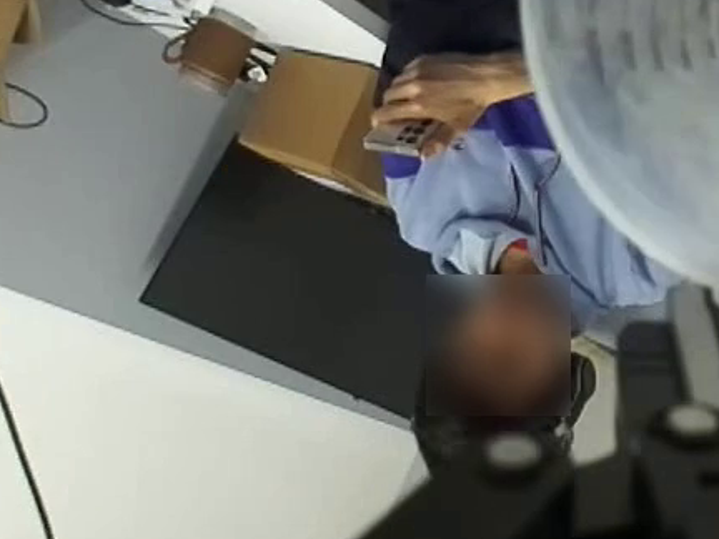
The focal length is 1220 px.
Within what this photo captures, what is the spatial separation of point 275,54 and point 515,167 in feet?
1.686

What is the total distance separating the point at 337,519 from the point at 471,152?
3.999 ft

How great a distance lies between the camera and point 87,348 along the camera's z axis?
2305 mm

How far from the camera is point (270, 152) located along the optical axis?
2.124m

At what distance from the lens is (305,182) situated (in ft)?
7.583

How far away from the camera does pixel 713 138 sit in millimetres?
172

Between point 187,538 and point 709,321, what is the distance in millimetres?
2493

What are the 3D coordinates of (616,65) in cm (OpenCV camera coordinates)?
(3.6, -2.9, 16.8)

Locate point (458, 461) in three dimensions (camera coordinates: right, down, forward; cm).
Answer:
(1.0, 1.9, 12.3)

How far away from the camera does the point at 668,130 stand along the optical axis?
0.171m

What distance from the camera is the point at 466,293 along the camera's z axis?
69.62 inches

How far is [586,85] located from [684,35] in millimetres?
20

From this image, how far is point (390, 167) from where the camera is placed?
182.0 cm

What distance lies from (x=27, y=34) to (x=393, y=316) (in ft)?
2.945

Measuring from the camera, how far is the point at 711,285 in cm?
15.6

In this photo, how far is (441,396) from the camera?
64.68 inches

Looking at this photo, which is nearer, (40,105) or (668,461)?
(668,461)

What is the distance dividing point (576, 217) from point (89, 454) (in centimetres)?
108.4

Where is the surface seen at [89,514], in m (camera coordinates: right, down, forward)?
(-0.491, 0.457, 2.421)
